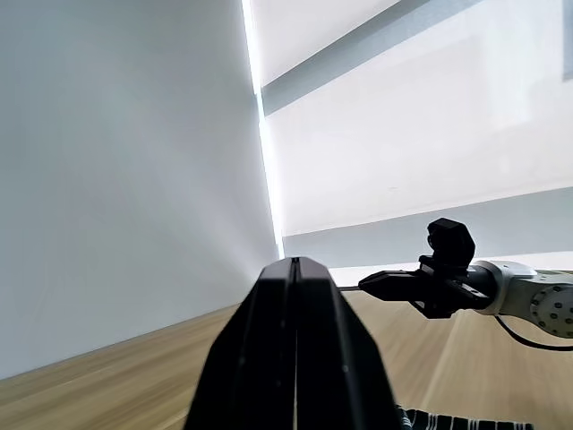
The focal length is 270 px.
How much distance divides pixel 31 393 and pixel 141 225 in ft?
1.352

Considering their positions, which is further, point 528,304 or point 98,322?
point 98,322

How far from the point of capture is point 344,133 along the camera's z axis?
0.927 metres

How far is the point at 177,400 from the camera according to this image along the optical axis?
365mm

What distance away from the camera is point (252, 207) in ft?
3.378

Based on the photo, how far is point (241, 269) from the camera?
0.974 metres

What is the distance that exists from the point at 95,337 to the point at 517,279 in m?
0.788

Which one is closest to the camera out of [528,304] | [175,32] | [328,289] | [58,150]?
[328,289]

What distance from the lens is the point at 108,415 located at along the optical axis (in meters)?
0.354

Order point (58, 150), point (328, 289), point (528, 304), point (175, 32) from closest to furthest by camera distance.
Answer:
1. point (328, 289)
2. point (528, 304)
3. point (58, 150)
4. point (175, 32)

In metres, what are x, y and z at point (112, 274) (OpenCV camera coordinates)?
(-0.436, 0.100, 0.663)

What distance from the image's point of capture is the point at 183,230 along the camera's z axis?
82.3cm

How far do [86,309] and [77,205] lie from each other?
0.781ft

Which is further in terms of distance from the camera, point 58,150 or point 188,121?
point 188,121

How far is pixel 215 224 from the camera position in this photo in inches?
35.80

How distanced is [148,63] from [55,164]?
39.9 centimetres

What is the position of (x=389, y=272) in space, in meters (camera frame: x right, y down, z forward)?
(0.113, 0.045, 0.310)

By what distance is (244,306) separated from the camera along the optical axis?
68 mm

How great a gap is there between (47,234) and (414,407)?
732 millimetres

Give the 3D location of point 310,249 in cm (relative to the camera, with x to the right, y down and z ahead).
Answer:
(7.3, 6.1, 103.5)

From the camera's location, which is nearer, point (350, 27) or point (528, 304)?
point (528, 304)

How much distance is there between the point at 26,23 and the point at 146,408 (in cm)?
81.2

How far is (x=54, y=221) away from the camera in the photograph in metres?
0.587
